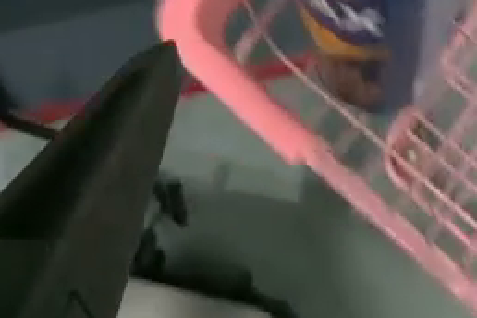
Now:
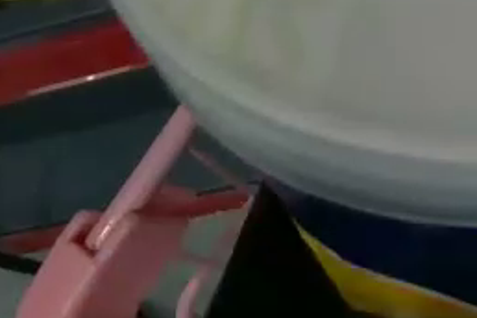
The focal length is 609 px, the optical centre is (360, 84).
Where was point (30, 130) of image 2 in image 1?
[48, 11]
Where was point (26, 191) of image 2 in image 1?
[48, 65]
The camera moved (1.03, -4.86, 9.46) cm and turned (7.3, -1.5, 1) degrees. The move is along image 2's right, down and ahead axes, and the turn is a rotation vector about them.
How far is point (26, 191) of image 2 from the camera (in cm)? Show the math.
Match in image 1: (48, 65)
Lens distortion: small
Corrected for the turn = (48, 65) rotated by (-7.3, 1.5, -1) degrees = (67, 148)
Shift in y = 148 − 191 = -43 px
Pixels from centre = 148 − 84 = 64 px
Depth = (focal length × move down − pixels from centre × move ahead) / shift = (609 × (-4.86) − 64 × 9.46) / (-43) = (-2959.74 − 605.44) / (-43) = -3565.18 / (-43) = 82.9 cm
